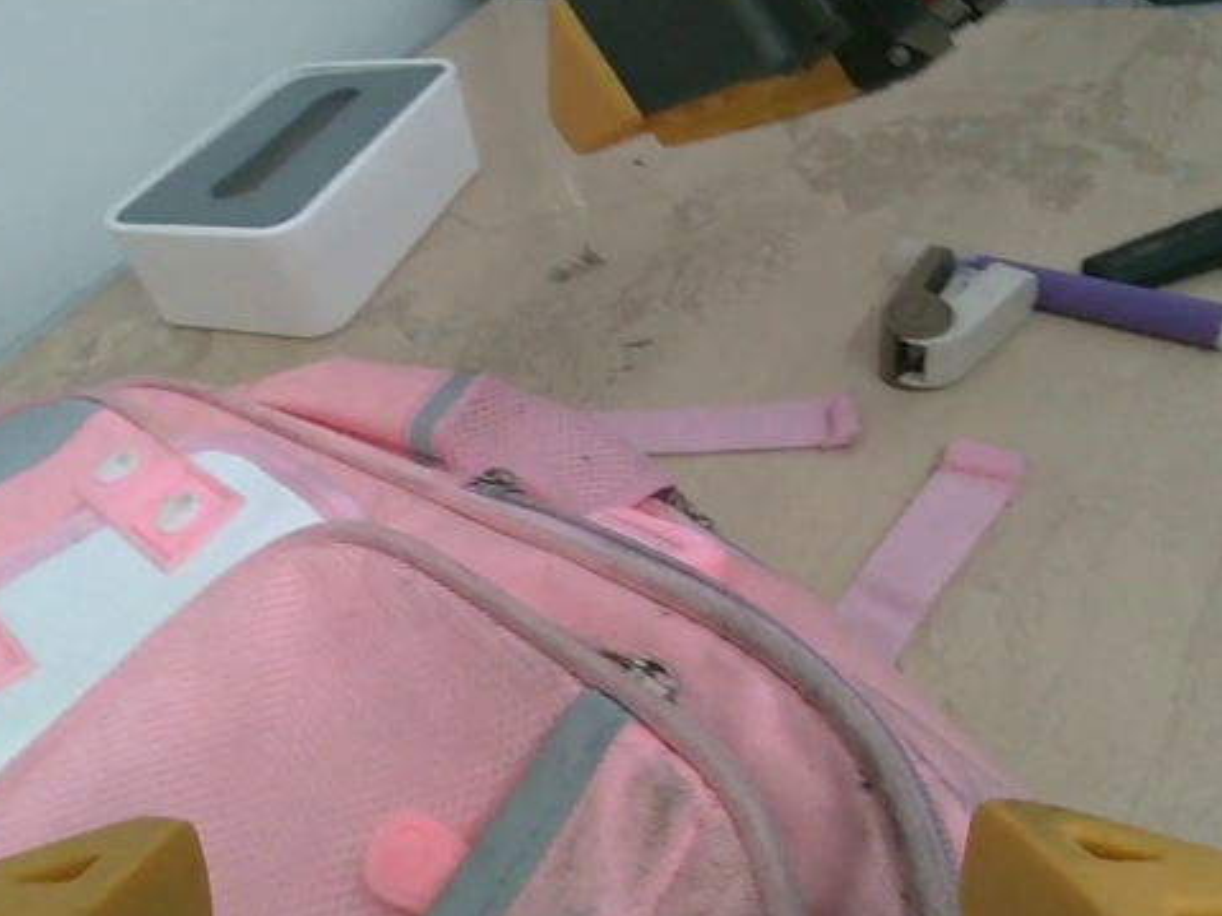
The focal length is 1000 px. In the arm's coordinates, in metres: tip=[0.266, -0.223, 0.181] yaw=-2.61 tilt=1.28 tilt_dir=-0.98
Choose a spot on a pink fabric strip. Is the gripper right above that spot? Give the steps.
Pink fabric strip: pixel (975, 480)
Where the gripper would land: below the picture
Gap right in the picture ≈ 0.102 m
Gap up in the picture ≈ 0.210 m
Picture right, in the arm's axes = (cos(yaw), sin(yaw)) = (cos(-2.61), sin(-2.61)) = (-0.862, -0.507)
Picture up, in the arm's axes = (-sin(yaw), cos(yaw)) = (0.507, -0.862)
Move = gap right * picture right + gap up * picture up = 0.102 * (-0.862, -0.507) + 0.210 * (0.507, -0.862) = (0.019, -0.233) m
Goal = tip + move = (0.266, -0.223) + (0.019, -0.233) = (0.285, -0.456) m
Distance to move = sqrt(0.019^2 + (-0.233)^2) = 0.234 m
Lined up (within 0.02 m)? 0.234 >= 0.02, so no
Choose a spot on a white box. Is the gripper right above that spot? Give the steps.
White box: pixel (284, 215)
Where the gripper would land: below the picture
Gap right in the picture ≈ -0.161 m
Gap up in the picture ≈ 0.373 m
Picture right, in the arm's axes = (cos(yaw), sin(yaw)) = (cos(-2.61), sin(-2.61)) = (-0.862, -0.507)
Picture up, in the arm's axes = (-sin(yaw), cos(yaw)) = (0.507, -0.862)
Move = gap right * picture right + gap up * picture up = -0.161 * (-0.862, -0.507) + 0.373 * (0.507, -0.862) = (0.328, -0.240) m
Goal = tip + move = (0.266, -0.223) + (0.328, -0.240) = (0.594, -0.463) m
Distance to move = sqrt(0.328^2 + (-0.240)^2) = 0.406 m
Lined up (within 0.02 m)? 0.406 >= 0.02, so no
